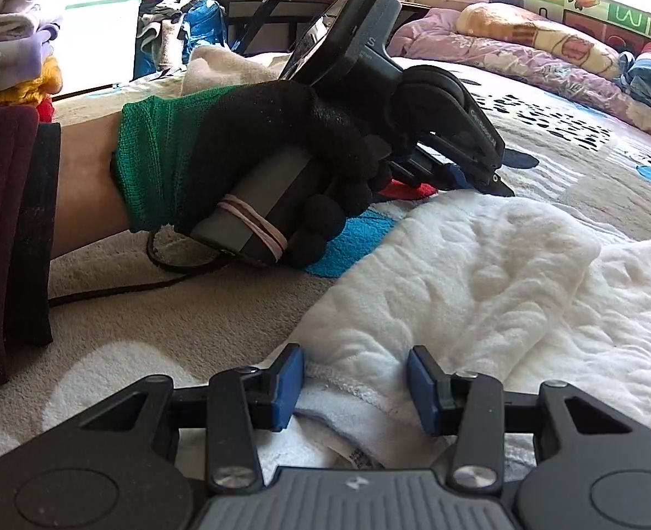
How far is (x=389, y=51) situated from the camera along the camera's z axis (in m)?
1.414

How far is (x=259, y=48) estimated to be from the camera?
6.134 feet

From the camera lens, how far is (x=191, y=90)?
1.556ft

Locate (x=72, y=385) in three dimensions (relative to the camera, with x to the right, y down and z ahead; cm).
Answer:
(-11.1, 5.2, 15.0)

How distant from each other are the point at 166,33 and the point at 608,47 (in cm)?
143.2

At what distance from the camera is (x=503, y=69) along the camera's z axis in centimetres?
107.9

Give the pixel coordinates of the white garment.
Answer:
[497,287]

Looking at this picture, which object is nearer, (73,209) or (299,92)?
(73,209)

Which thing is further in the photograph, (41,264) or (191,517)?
(41,264)

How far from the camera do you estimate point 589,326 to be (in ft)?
0.465

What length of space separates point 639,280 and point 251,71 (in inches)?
20.12

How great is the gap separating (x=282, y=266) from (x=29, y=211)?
0.447ft

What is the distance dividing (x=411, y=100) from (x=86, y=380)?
0.220 metres

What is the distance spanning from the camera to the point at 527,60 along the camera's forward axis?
1.039 metres

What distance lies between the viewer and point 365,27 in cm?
19.9

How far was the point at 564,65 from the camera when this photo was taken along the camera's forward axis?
991 millimetres

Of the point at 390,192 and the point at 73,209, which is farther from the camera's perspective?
the point at 390,192

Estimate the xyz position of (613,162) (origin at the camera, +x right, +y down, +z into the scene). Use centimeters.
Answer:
(41.9, -15.0, 48.1)
